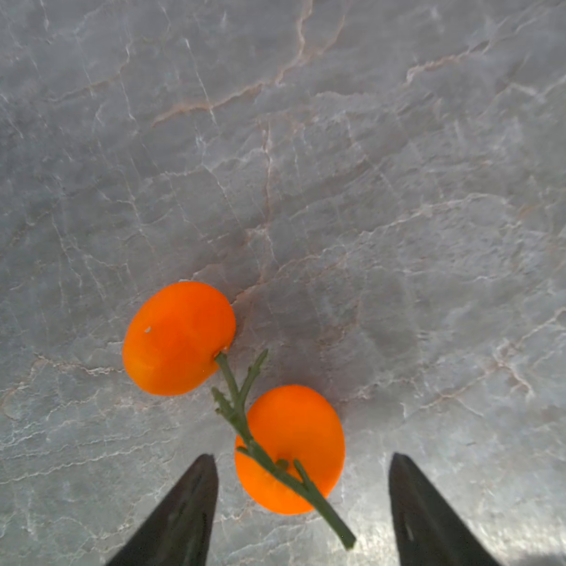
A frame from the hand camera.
What distance separates the green stem located at x=274, y=466 from the camera?
Answer:
About 4.1 inches.
Where does the green stem located at x=274, y=466 sit laterally compared with the fingertips?
Answer:
From here, 0.4 inches to the left.
